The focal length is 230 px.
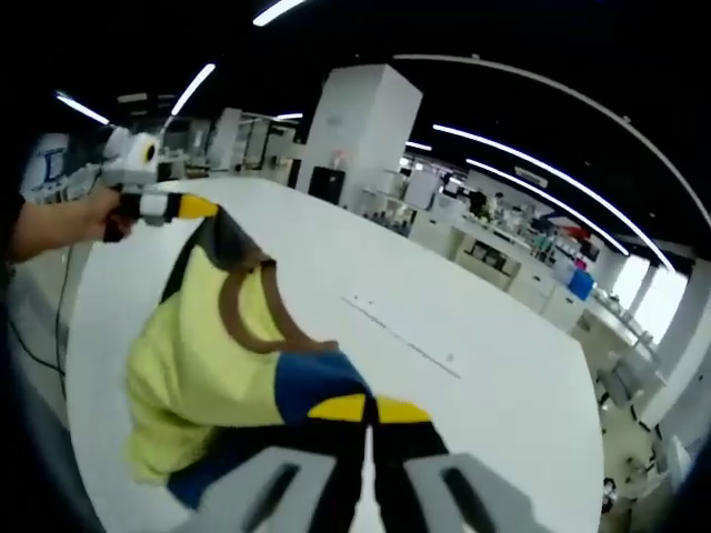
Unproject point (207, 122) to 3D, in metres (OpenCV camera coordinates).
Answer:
(-3.825, -4.011, 3.564)

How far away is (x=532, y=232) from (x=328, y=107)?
5.266 meters

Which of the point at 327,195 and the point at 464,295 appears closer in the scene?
the point at 464,295

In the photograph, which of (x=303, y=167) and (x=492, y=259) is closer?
(x=303, y=167)

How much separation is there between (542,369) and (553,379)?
0.149ft

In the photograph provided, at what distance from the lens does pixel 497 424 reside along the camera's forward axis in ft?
0.950

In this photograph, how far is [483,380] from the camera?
37.9 centimetres

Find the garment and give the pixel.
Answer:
[212,355]

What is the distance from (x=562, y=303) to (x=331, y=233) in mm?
2101

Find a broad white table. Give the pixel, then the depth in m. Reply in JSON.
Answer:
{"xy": [467, 333], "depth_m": 0.503}

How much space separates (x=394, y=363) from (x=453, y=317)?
0.259 m

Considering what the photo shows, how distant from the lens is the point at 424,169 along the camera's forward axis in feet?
7.053

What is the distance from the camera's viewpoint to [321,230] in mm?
842

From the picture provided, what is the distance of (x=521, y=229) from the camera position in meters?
4.841

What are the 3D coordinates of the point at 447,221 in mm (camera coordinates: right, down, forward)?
(798, -659, 2133)

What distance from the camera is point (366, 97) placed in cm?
211.0

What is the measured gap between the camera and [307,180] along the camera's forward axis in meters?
2.864

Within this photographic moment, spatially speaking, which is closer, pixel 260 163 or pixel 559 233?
pixel 559 233

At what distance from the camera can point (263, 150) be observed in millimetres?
4999
